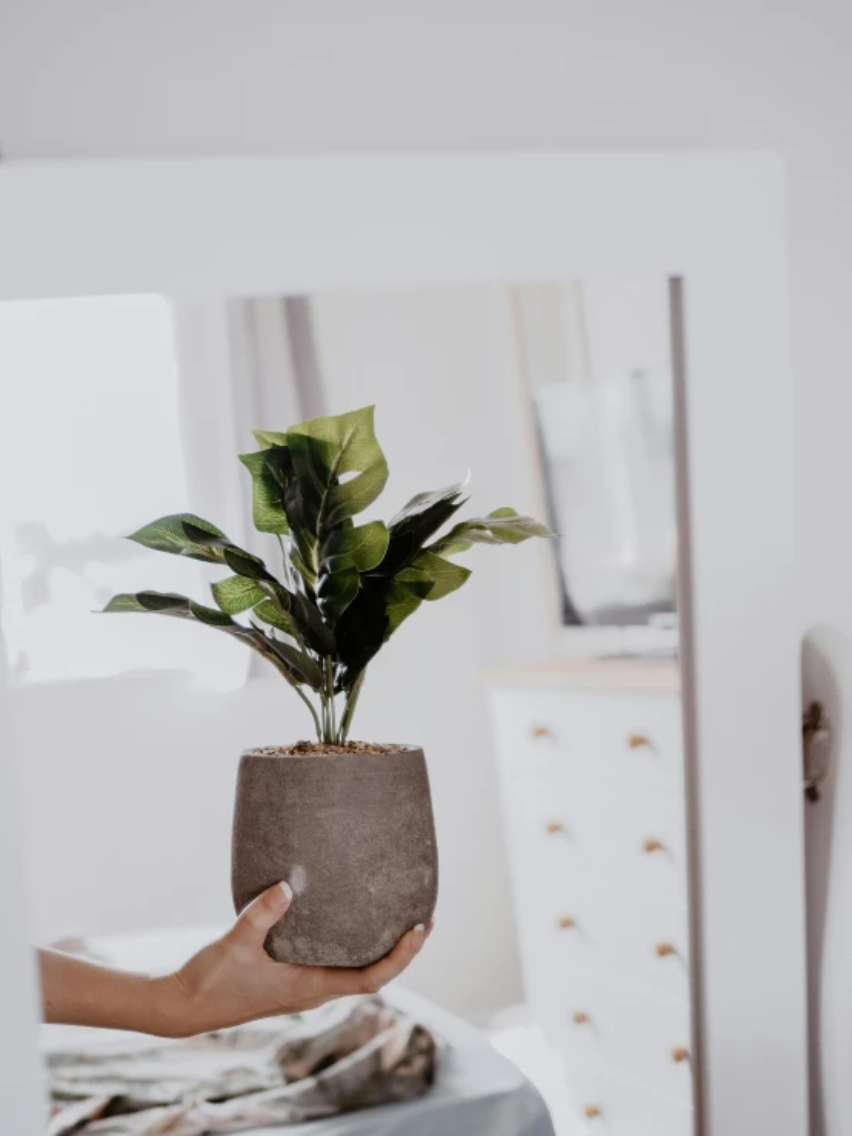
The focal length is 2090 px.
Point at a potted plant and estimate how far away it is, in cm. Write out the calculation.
Position in the image: (326, 660)
Opposite edges: (322, 420), (336, 964)
Span in pixels = sqrt((336 - 322)^2 + (964 - 420)^2) = 544 px
Actual span ≈ 34.3 cm
Depth = focal length * actual span / span in pixels = 2090 * 34.3 / 544 = 131.8 cm
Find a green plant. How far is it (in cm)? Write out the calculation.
Position in the image: (325, 560)
Opposite edges: (103, 609), (528, 517)
Span in pixels = sqrt((528 - 103)^2 + (609 - 517)^2) = 435 px
Actual span ≈ 27.6 cm
Depth = focal length * actual span / span in pixels = 2090 * 27.6 / 435 = 132.6 cm
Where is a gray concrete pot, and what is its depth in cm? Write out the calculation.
Position in the image: (337, 850)
Opposite edges: (305, 755), (374, 961)
Span in pixels = sqrt((374 - 305)^2 + (961 - 755)^2) = 217 px
Actual span ≈ 13.6 cm
Depth = focal length * actual span / span in pixels = 2090 * 13.6 / 217 = 131.0 cm
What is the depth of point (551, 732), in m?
1.40
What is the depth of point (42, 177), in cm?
133.5
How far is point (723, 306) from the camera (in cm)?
143.5
